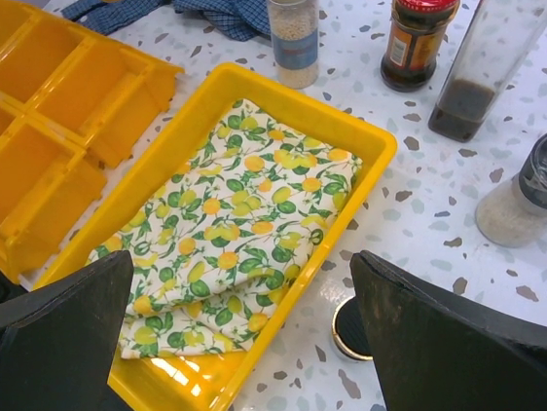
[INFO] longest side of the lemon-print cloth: 0.325 m.
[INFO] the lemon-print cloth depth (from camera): 0.408 m.
